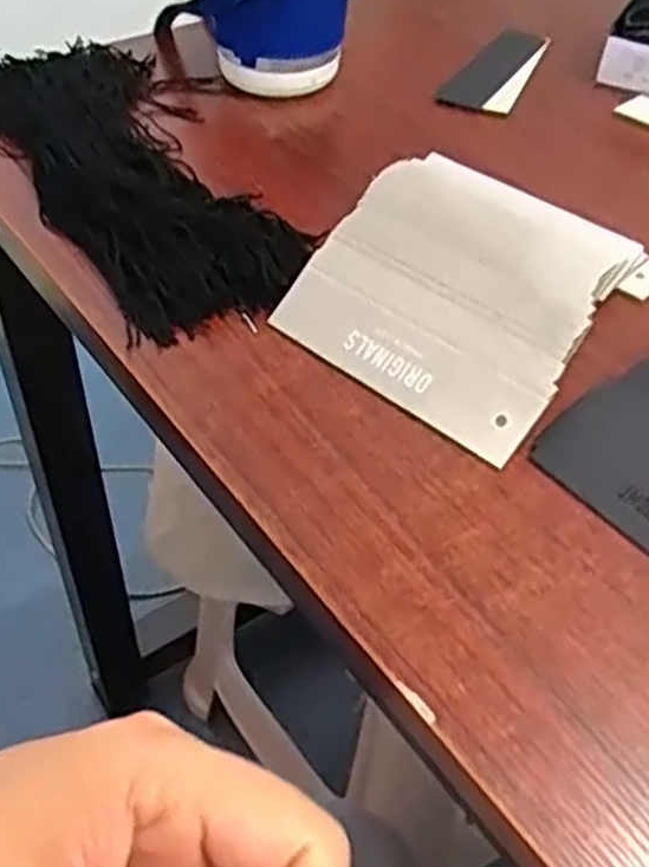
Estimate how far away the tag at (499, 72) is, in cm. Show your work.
Edges: (435, 101), (549, 40)
Physical size ≈ 8.7 cm
Apparent size = sqrt((549 - 435)^2 + (101 - 40)^2) = 129 px
Focal length ≈ 900 px
Depth = focal length * physical size / apparent size = 900 * 8.7 / 129 = 60.7 cm
